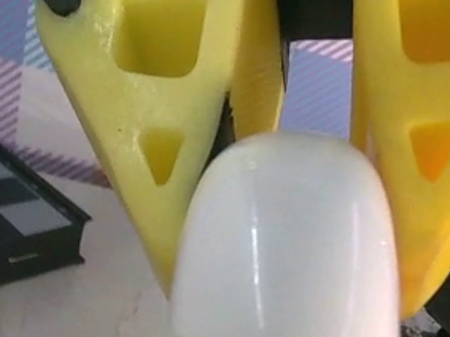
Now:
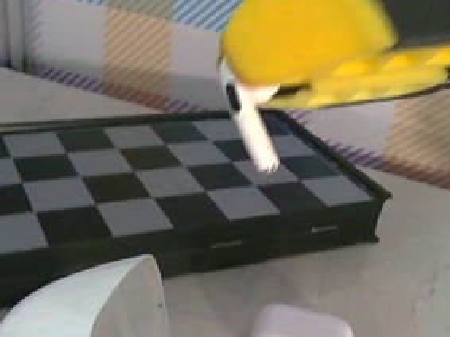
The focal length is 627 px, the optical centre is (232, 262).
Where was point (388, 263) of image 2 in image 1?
[93, 284]
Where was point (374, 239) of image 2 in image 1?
[79, 260]
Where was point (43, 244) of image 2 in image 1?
out of view
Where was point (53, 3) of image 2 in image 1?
out of view
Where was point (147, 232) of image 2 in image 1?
out of view
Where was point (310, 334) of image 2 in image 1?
out of view
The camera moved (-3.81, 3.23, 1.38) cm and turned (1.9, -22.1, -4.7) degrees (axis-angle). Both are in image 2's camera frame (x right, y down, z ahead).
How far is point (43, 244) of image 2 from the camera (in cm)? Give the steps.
Same point in image 1: out of view, so can't triangulate
Depth ~ 36.8 cm
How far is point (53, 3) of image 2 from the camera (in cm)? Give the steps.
Same point in image 1: out of view, so can't triangulate
Depth ~ 74.6 cm
